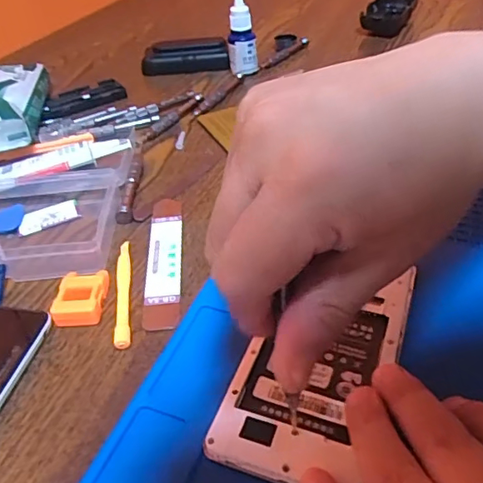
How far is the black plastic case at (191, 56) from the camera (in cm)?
58.5
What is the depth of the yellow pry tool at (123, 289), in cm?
30.3
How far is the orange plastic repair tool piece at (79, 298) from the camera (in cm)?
29.4
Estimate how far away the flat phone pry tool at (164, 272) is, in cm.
32.8
